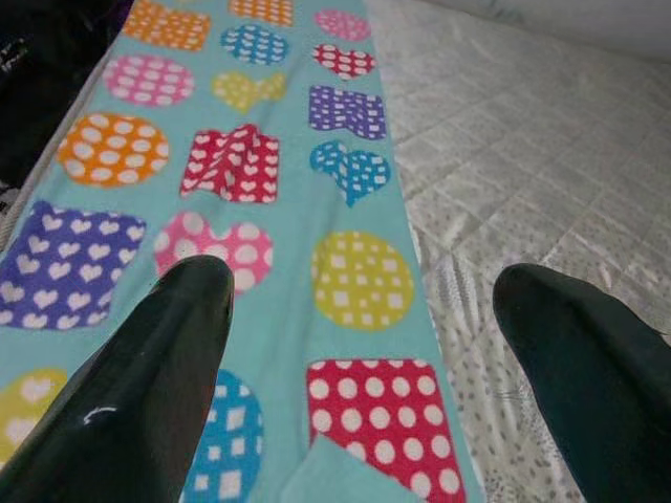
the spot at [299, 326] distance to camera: 297 mm
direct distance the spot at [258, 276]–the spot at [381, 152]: 215 mm
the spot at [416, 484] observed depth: 251 mm
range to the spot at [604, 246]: 456 mm
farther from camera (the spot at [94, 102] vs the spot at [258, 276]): the spot at [94, 102]
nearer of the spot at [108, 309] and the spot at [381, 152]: the spot at [108, 309]
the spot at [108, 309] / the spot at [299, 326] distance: 123 mm
